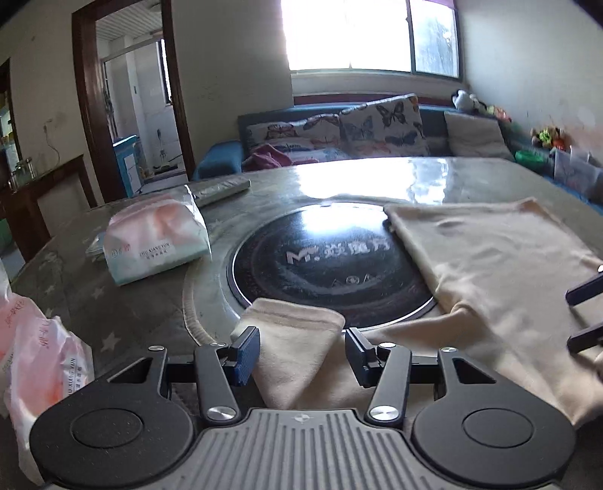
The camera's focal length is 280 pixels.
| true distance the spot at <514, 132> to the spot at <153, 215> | 273.3 cm |
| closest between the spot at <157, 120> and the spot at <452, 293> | the spot at <452, 293> |
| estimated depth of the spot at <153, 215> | 26.1 cm |
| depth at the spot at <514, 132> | 171.0 cm |
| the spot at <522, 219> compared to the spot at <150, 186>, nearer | the spot at <522, 219> |
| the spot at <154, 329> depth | 21.4 cm |
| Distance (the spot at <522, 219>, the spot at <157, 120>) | 428.4 cm |
